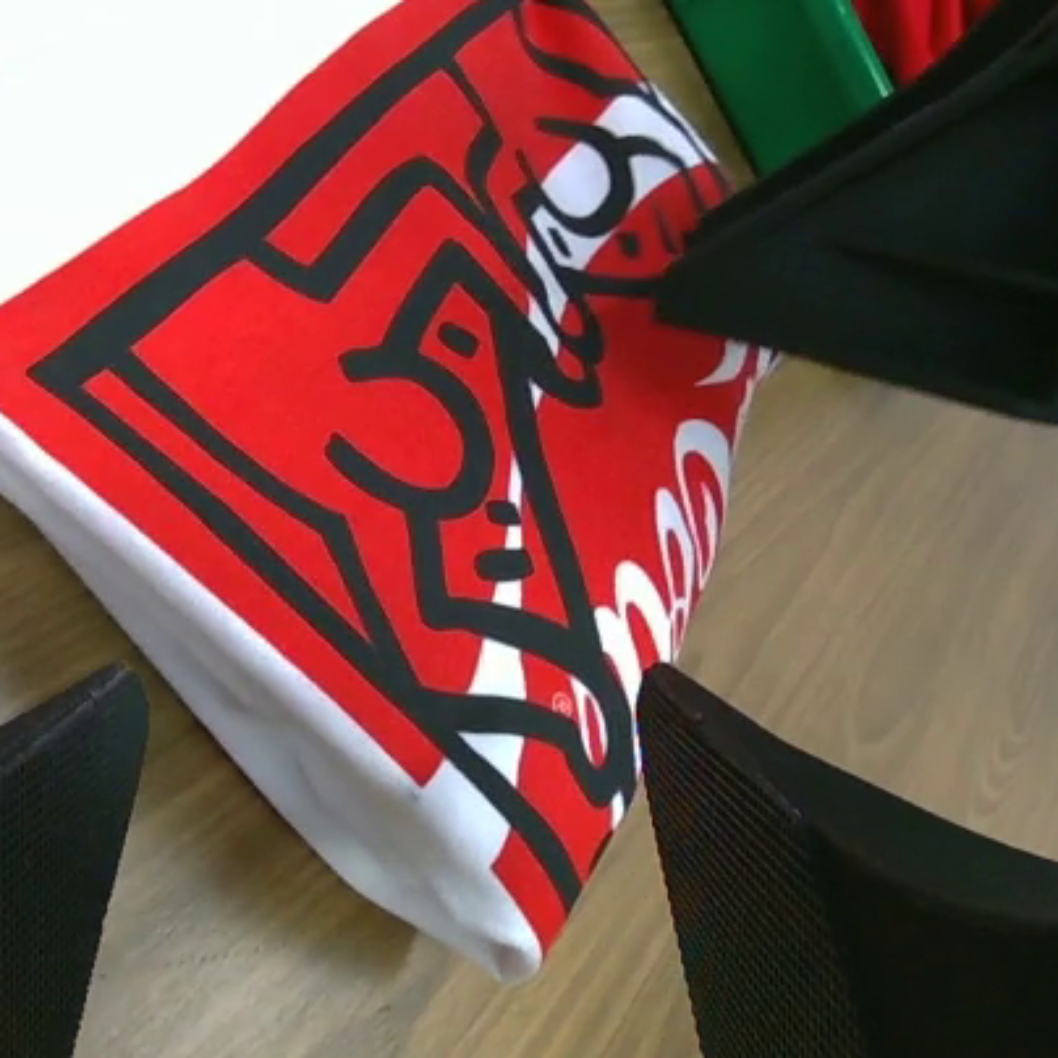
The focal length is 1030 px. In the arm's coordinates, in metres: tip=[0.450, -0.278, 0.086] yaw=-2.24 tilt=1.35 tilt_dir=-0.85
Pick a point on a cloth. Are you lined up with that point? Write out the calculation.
Cloth: pixel (250, 237)
Going straight down, the gripper lands at: (306, 715)
Offset right in the image ≈ -0.010 m
Offset up in the image ≈ 0.100 m
Image right, in the arm's axes = (cos(yaw), sin(yaw)) = (cos(-2.24), sin(-2.24)) = (-0.620, -0.784)
Image up, in the arm's axes = (-sin(yaw), cos(yaw)) = (0.784, -0.620)
Move = offset right × image right + offset up × image up = -0.010 × (-0.620, -0.784) + 0.100 × (0.784, -0.620) = (0.085, -0.054) m
Goal = tip + move = (0.450, -0.278) + (0.085, -0.054) = (0.535, -0.332) m
Distance to move = √(0.085² + (-0.054)²) = 0.101 m
Lined up (within 0.02 m)? 0.101 ≥ 0.02, so no
